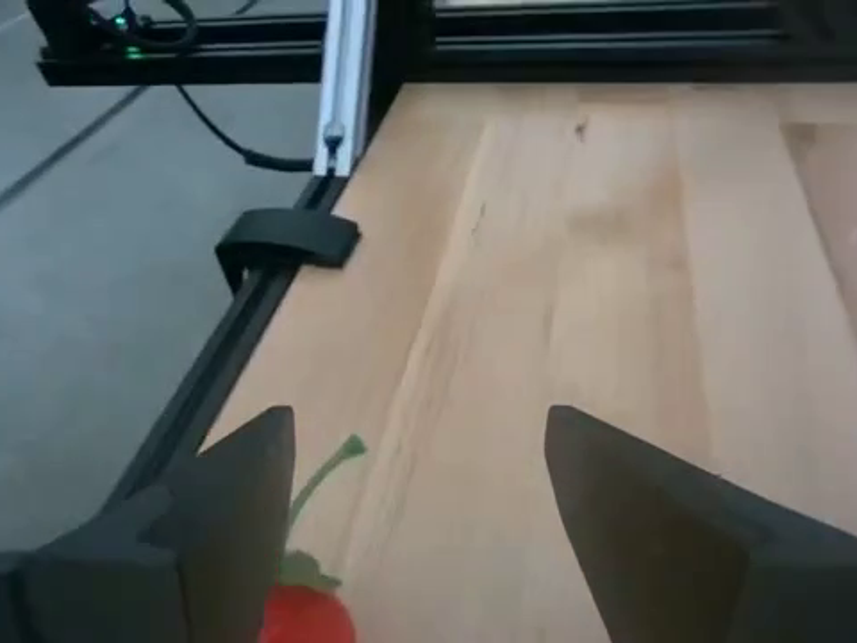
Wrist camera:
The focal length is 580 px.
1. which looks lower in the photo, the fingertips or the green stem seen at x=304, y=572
The green stem seen at x=304, y=572.
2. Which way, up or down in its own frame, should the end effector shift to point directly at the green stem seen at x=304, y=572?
down
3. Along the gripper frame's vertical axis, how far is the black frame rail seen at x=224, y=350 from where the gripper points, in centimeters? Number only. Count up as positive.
-3.0
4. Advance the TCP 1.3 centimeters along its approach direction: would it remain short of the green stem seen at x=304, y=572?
Yes.
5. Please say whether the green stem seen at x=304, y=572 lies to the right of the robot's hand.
No.
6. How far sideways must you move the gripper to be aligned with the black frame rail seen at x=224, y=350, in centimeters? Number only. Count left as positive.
+6.7
